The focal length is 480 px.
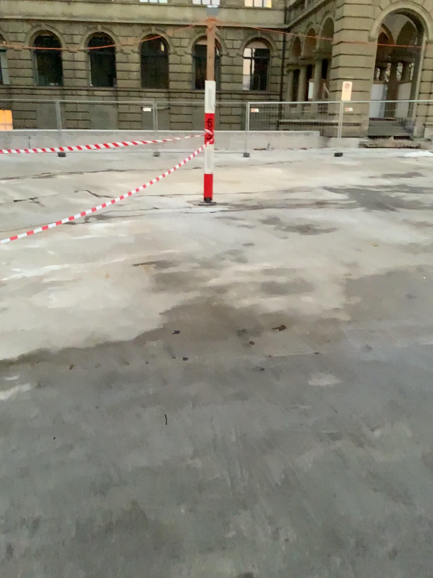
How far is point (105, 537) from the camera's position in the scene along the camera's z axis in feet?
5.75

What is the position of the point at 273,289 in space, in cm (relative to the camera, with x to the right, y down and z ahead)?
(51, 6, 426)

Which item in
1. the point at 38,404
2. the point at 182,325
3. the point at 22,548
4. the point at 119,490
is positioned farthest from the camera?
the point at 182,325

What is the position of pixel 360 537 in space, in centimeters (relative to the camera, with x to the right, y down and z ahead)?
(53, 93, 175)

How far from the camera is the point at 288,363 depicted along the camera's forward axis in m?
2.99

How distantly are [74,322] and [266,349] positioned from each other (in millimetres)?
1473

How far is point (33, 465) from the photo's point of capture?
2.14m

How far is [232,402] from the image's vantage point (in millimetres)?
2600

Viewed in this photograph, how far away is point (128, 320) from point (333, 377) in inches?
63.3

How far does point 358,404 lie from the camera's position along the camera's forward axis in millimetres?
2553

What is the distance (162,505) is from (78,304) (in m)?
2.35

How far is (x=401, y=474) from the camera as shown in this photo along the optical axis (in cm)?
205

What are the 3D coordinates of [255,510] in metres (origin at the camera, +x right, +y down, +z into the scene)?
(0.15, 0.89, 1.87)

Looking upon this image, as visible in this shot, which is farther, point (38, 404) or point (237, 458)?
point (38, 404)

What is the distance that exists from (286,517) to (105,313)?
233 centimetres

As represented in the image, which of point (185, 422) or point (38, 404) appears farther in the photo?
point (38, 404)

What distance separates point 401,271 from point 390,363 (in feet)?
6.52

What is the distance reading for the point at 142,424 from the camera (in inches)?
95.4

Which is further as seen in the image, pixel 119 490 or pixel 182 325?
pixel 182 325

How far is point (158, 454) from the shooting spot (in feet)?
7.25

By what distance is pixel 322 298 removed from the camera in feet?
13.3

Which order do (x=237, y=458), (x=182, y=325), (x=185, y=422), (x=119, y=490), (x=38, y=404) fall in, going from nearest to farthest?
(x=119, y=490)
(x=237, y=458)
(x=185, y=422)
(x=38, y=404)
(x=182, y=325)

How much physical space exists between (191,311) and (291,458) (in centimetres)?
180
